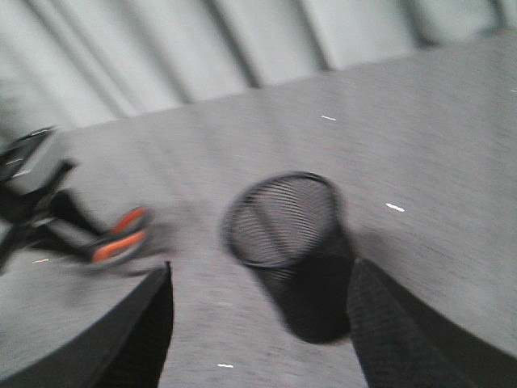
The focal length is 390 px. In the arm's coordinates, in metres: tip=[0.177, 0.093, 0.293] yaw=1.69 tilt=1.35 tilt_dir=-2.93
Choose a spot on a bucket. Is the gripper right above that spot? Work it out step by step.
Bucket: pixel (287, 242)
Where the gripper would land: below the image
Error right in the image ≈ -0.034 m
Error up in the image ≈ 0.170 m
Image right, in the arm's axes = (cos(yaw), sin(yaw)) = (cos(1.69), sin(1.69)) = (-0.119, 0.993)
Image up, in the arm's axes = (-sin(yaw), cos(yaw)) = (-0.993, -0.119)
Move = error right × image right + error up × image up = -0.034 × (-0.119, 0.993) + 0.170 × (-0.993, -0.119) = (-0.165, -0.054) m
Target = tip + move = (0.177, 0.093) + (-0.165, -0.054) = (0.012, 0.039) m
Length of the move = √((-0.165)² + (-0.054)²) = 0.174 m
Lined up (within 0.02 m)? 0.174 ≥ 0.02, so no
